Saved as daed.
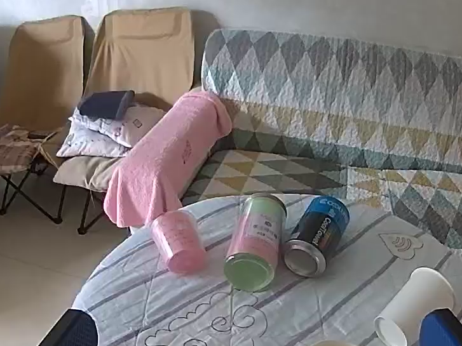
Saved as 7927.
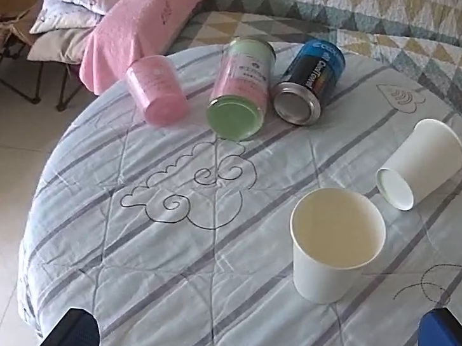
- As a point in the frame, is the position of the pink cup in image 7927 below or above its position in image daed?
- above
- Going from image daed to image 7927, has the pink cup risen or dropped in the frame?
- risen
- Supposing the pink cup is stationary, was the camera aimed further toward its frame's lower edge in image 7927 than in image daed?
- yes
